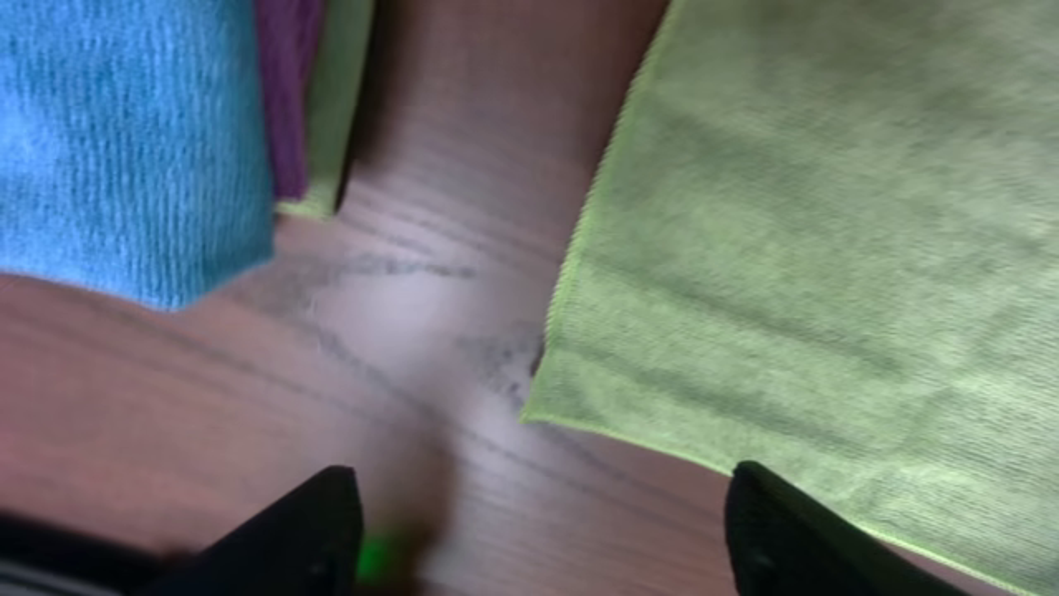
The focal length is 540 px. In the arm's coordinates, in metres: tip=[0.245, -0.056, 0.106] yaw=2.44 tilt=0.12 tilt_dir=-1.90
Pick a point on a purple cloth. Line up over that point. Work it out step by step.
Purple cloth: pixel (295, 43)
Spot straight below the gripper: (546, 283)
Error right in the image ≈ -0.069 m
Error up in the image ≈ 0.080 m
Image right, in the arm's axes = (cos(yaw), sin(yaw)) = (cos(2.44), sin(2.44)) = (-0.764, 0.645)
Image up, in the arm's axes = (-sin(yaw), cos(yaw)) = (-0.645, -0.764)
Move = error right × image right + error up × image up = -0.069 × (-0.764, 0.645) + 0.080 × (-0.645, -0.764) = (0.001, -0.106) m
Goal = tip + move = (0.245, -0.056) + (0.001, -0.106) = (0.246, -0.162) m
Distance to move = √(0.001² + (-0.106)²) = 0.106 m
Lined up before the move (within 0.02 m)? 0.106 ≥ 0.02, so no
